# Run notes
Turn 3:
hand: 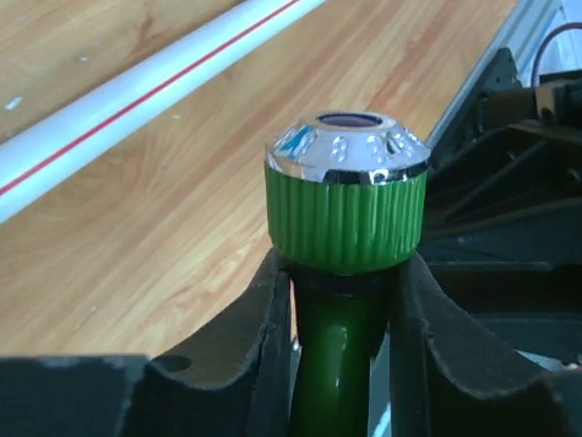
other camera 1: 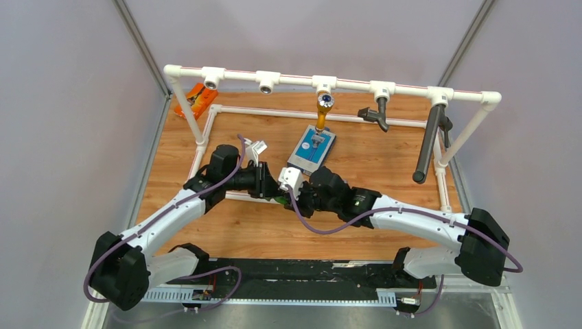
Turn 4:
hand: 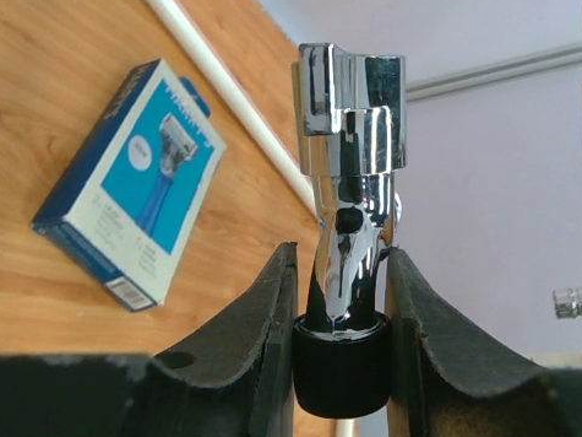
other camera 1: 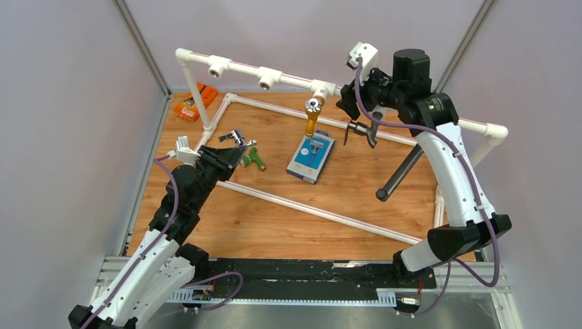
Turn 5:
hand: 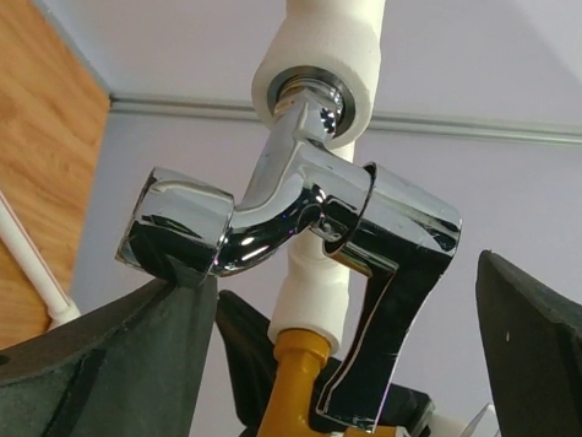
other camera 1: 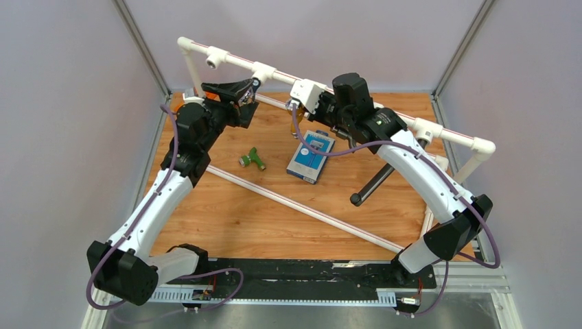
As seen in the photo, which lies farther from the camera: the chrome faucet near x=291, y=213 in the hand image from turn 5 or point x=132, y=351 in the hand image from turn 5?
The chrome faucet near x=291, y=213 in the hand image from turn 5 is more distant.

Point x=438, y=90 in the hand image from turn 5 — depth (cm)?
83.8 centimetres, roughly.

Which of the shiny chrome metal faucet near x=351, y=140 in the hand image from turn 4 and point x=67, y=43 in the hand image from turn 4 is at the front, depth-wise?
The shiny chrome metal faucet near x=351, y=140 in the hand image from turn 4 is closer.

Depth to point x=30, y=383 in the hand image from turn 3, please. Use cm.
Maybe 3.5 centimetres.

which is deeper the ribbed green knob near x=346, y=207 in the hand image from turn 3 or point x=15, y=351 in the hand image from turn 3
The farther one is point x=15, y=351 in the hand image from turn 3.

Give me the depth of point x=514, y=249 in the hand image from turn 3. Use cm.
Estimated at 13.9 centimetres.

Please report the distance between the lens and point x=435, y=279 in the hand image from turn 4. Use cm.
Maybe 89.8 centimetres.

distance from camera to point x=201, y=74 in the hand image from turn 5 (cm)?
It's roughly 86.7 centimetres from the lens.

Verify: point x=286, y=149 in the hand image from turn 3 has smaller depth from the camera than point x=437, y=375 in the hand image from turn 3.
No

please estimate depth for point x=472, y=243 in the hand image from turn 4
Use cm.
Its depth is about 88.5 centimetres.

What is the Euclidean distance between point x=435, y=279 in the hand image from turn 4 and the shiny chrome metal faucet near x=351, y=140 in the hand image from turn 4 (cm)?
Best guess: 83.0 centimetres.

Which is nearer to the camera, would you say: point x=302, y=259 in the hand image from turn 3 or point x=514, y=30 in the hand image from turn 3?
Pretty sure it's point x=302, y=259 in the hand image from turn 3.

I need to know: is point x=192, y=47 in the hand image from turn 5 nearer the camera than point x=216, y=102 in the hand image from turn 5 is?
Yes

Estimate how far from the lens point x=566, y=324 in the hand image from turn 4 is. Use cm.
Point x=566, y=324 in the hand image from turn 4 sits about 78.2 centimetres away.

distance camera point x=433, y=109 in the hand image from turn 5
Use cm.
90.0 centimetres or so.

